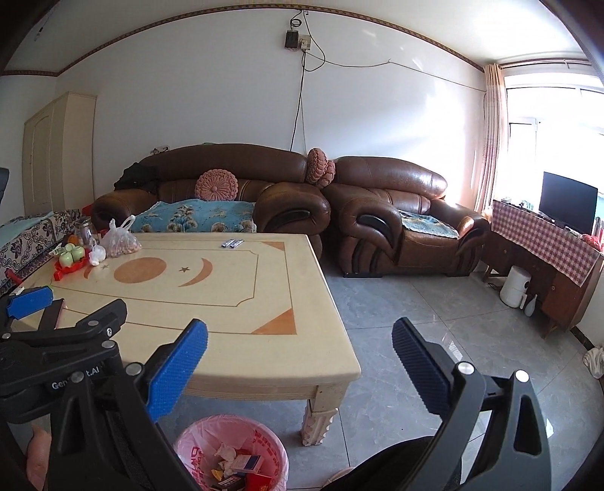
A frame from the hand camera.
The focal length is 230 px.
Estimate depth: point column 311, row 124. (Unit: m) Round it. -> Depth: 2.0 metres.
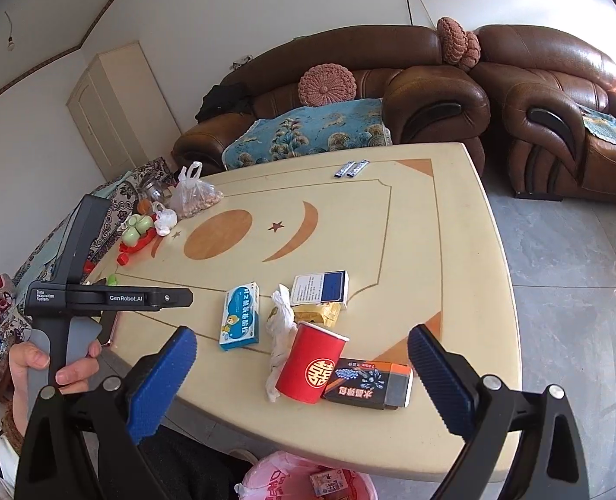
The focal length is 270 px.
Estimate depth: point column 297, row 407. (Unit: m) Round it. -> Depth: 0.3 metres.
